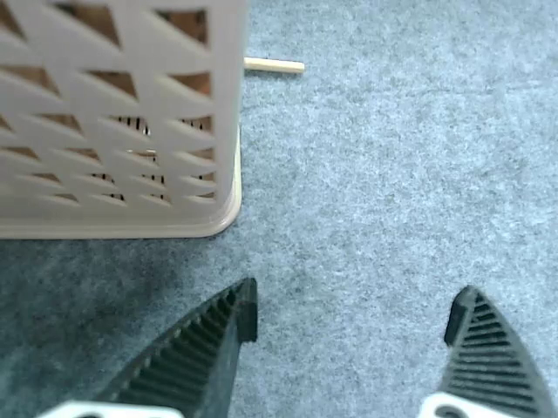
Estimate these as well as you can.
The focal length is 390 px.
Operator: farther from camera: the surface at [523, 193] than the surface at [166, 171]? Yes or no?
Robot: Yes.
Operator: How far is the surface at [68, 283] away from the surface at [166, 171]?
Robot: 2.8 inches.
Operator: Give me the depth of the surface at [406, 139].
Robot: 8.2 inches.
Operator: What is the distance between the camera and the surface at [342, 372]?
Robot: 6.3 inches.
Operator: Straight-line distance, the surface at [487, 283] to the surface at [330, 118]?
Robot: 4.3 inches.
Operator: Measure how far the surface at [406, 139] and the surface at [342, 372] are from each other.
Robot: 4.7 inches.
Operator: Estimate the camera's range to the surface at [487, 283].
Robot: 7.3 inches.
